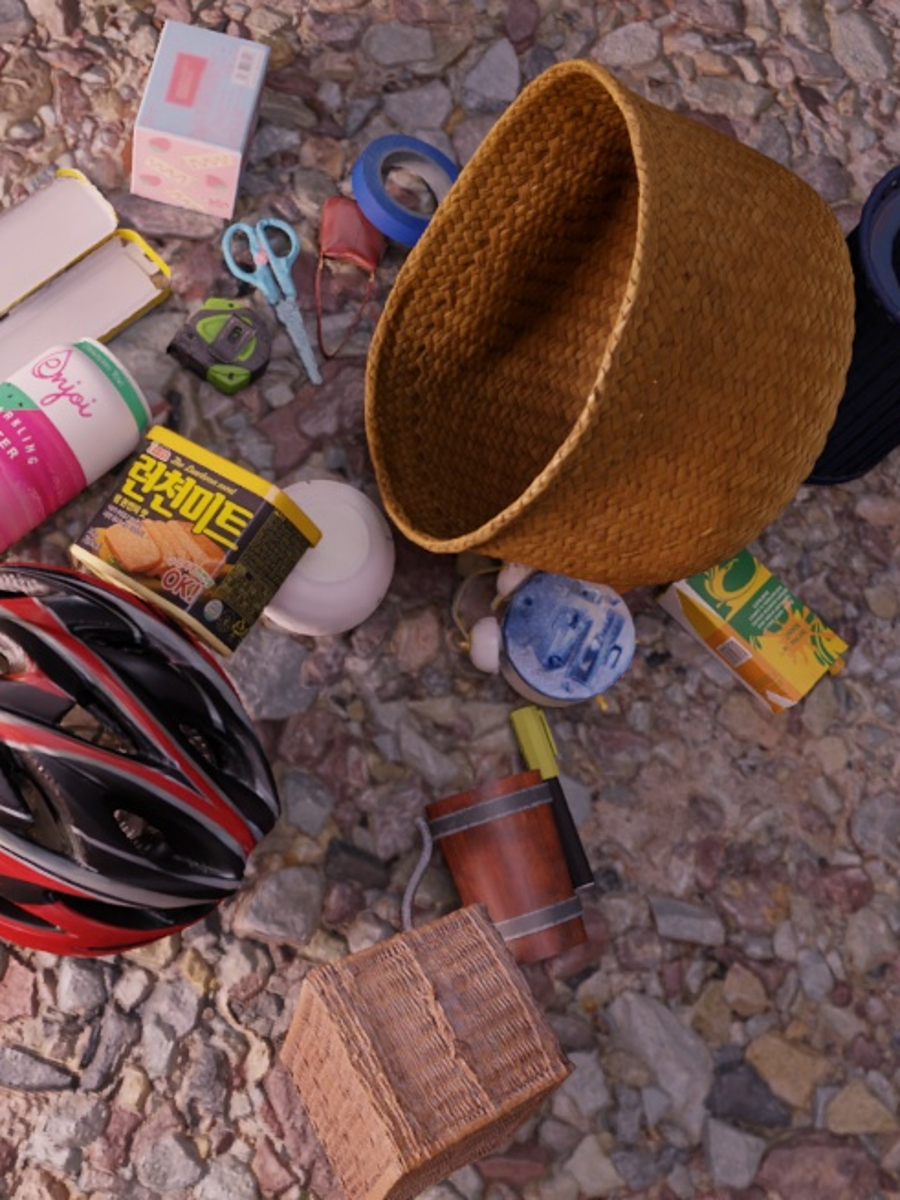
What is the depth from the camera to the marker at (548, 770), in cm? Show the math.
Edges: (523, 706), (581, 887)
True span parallel to the image plane ≈ 12.7 cm
Span in the image = √((581 − 523)² + (887 − 706)²) = 190 px
Focal length ≈ 1680 px
Distance = focal length × true span / span in the image = 1680 × 12.7 / 190 = 112.3 cm
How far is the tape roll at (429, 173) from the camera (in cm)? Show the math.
Edges: (430, 144), (378, 230)
True span parallel to the image plane ≈ 7.4 cm
Span in the image = √((430 − 378)² + (230 − 144)²) = 100 px
Distance = focal length × true span / span in the image = 1680 × 7.4 / 100 = 124.3 cm
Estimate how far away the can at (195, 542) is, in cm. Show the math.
Edges: (118, 486), (277, 593)
True span parallel to the image plane ≈ 12.4 cm
Span in the image = √((277 − 118)² + (593 − 486)²) = 192 px
Distance = focal length × true span / span in the image = 1680 × 12.4 / 192 = 108.5 cm
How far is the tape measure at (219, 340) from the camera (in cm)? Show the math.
Edges: (191, 315), (263, 372)
True span parallel to the image plane ≈ 6.4 cm
Span in the image = √((263 − 191)² + (372 − 315)²) = 92 px
Distance = focal length × true span / span in the image = 1680 × 6.4 / 92 = 116.9 cm
